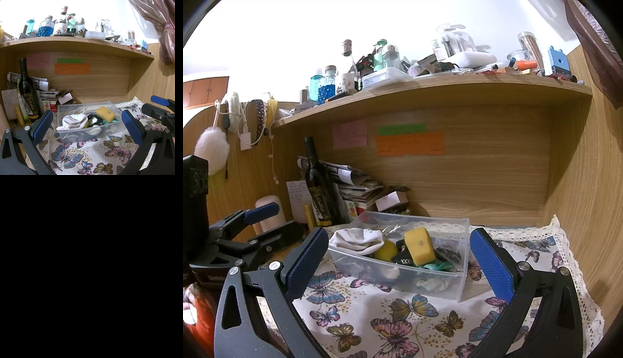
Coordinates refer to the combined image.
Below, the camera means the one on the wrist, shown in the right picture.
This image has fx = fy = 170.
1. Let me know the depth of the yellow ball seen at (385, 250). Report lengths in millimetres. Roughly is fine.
314
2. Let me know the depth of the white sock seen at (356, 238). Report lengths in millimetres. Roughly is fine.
296
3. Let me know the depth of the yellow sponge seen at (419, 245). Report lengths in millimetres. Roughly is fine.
250
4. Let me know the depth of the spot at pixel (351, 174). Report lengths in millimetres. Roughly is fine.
438
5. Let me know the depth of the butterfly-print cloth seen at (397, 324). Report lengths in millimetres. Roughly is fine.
190
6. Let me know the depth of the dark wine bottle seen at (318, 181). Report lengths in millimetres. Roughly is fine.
408
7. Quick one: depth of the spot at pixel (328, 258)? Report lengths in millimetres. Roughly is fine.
347
